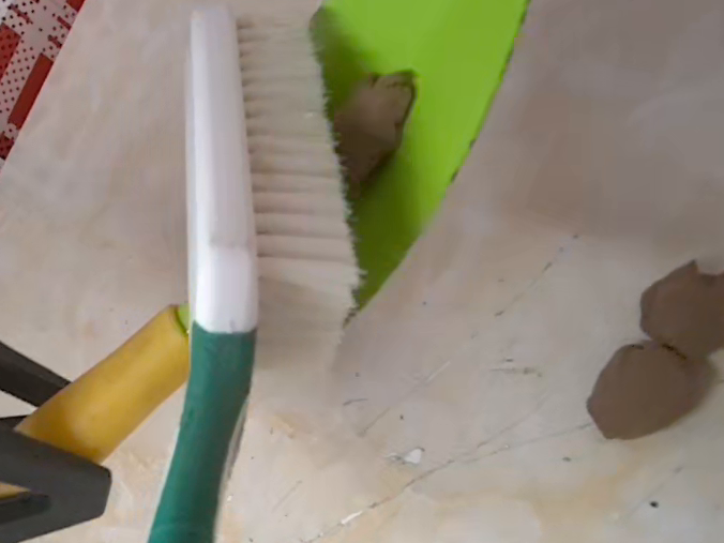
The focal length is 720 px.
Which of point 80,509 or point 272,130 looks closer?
point 272,130

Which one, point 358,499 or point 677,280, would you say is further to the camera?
point 358,499

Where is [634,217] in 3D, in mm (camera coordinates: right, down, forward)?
(83, -13, 278)

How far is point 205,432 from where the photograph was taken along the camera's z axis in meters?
0.10

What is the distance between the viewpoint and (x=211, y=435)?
0.343 feet

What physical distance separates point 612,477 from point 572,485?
0.036 ft

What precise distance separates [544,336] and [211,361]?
0.18 metres

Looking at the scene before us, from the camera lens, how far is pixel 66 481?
6.73 inches

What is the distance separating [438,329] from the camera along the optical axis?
298 millimetres

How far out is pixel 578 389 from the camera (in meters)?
0.26

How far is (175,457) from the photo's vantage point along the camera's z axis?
10.2 centimetres

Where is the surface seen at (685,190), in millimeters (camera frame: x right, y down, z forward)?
(95, -21, 274)

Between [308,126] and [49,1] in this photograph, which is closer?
[308,126]

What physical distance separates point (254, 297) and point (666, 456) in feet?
0.54

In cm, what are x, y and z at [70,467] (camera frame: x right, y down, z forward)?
(-7.5, 4.7, 17.2)

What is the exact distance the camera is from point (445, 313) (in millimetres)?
300

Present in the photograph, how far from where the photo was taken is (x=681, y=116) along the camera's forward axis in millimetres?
287

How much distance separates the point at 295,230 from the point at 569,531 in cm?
15.5

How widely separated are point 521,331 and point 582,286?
23mm

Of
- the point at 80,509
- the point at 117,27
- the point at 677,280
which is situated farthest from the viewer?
the point at 117,27

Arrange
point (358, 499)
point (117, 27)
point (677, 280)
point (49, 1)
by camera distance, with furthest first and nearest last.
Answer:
point (49, 1) > point (117, 27) > point (358, 499) > point (677, 280)

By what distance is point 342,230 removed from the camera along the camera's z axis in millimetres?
137

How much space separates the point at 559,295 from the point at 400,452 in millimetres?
74
